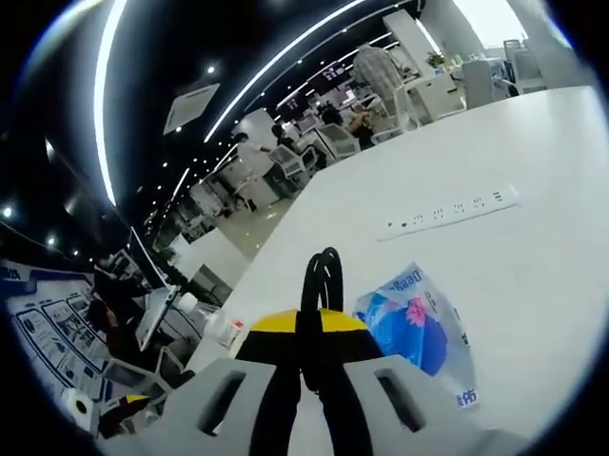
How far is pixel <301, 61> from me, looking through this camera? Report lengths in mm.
3886 millimetres

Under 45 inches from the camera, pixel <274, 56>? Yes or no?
no

